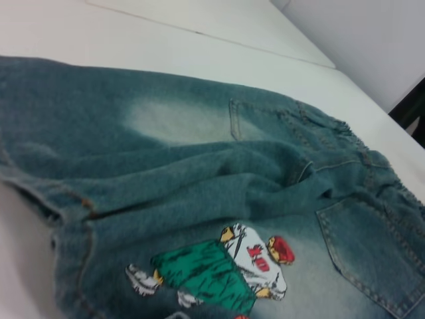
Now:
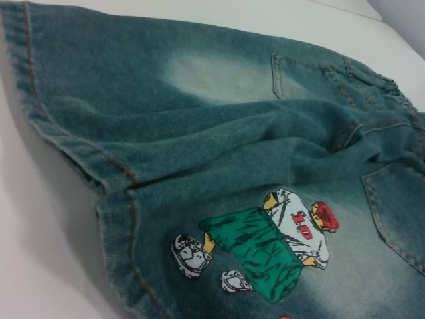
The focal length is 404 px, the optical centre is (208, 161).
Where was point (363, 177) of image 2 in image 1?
[318, 212]
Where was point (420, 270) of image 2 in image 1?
[375, 299]
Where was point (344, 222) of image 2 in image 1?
[300, 255]
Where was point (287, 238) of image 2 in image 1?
[241, 270]
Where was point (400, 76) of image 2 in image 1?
[356, 119]
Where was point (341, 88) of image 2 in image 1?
[296, 130]
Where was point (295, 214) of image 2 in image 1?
[251, 247]
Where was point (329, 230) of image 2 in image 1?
[285, 263]
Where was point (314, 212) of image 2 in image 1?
[271, 246]
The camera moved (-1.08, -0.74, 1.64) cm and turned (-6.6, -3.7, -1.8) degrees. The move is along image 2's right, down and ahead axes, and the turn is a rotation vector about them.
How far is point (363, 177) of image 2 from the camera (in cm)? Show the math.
Match in image 1: (318, 212)
Lens distortion: small
With the camera's turn undone = (318, 212) rotated by (6.6, 3.7, 1.8) degrees = (345, 170)
Disparity in x = 345 − 363 = -18 px
Pixels from centre = 345 − 208 = 137 px
Depth = (focal length × move right − pixels from centre × move ahead) / disparity = (404 × (-1.08) − 137 × 1.64) / (-18) = (-436.32 − 224.68) / (-18) = -661 / (-18) = 36.7 cm
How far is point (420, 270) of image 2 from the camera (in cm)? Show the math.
Match in image 1: (375, 299)
Lens distortion: small
With the camera's turn undone = (375, 299) rotated by (6.6, 3.7, 1.8) degrees = (397, 257)
Disparity in x = 397 − 420 = -23 px
Pixels from centre = 397 − 208 = 189 px
Depth = (focal length × move right − pixels from centre × move ahead) / disparity = (404 × (-1.08) − 189 × 1.64) / (-23) = (-436.32 − 309.96) / (-23) = -746.28 / (-23) = 32.4 cm
